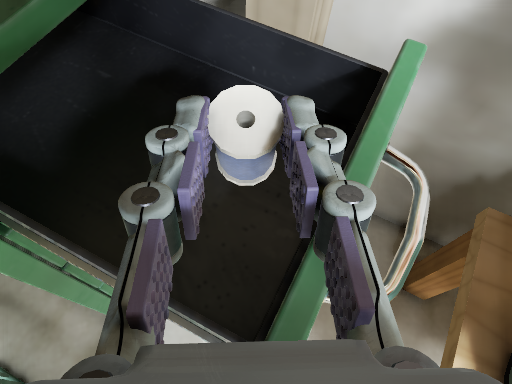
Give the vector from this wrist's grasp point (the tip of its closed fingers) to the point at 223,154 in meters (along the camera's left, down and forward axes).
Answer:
(0.010, 0.003, 0.011)

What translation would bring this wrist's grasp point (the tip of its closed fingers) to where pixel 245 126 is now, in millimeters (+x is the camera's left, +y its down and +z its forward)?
(1, -10, 19)

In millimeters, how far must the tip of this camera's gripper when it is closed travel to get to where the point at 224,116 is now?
15

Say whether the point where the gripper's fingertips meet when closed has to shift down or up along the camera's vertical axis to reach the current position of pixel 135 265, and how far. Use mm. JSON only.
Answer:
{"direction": "down", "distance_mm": 36}

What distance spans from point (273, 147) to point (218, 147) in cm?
2.2

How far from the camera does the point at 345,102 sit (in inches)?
11.35

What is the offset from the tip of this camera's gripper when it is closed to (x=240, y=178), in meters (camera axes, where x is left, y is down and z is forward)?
(0.004, 0.013, 0.034)

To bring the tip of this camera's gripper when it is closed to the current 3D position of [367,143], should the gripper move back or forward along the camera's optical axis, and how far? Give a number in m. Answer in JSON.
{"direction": "forward", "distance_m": 0.056}

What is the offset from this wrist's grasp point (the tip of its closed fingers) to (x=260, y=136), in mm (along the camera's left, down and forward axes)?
(-6, -3, 1)

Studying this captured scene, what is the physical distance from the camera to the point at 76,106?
11.88 inches

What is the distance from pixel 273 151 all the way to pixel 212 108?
33 mm

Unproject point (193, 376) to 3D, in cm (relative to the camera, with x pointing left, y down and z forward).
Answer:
(0.9, 2.7, 5.1)

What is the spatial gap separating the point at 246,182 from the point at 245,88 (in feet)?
0.162

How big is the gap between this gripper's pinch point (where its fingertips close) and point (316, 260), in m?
0.066

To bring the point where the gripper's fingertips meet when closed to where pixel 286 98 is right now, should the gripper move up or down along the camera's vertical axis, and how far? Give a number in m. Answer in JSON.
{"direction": "up", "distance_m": 0.019}

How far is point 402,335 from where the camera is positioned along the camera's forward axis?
2.330ft

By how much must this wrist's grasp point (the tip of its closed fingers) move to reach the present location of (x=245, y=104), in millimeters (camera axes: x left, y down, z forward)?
(1, -16, 5)

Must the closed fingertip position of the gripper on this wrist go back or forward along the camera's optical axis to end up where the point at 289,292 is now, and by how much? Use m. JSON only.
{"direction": "forward", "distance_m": 0.019}

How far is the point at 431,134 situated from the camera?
0.557 m

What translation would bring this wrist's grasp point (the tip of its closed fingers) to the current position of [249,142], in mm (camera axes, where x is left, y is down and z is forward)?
(-1, 0, 1)
